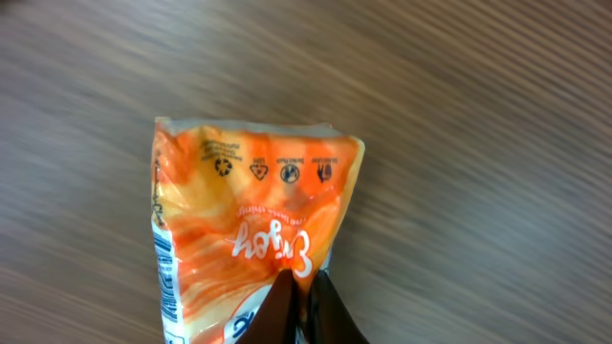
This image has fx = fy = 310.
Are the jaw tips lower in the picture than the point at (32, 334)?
No
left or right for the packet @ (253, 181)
Left
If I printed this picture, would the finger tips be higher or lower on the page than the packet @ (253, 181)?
Lower
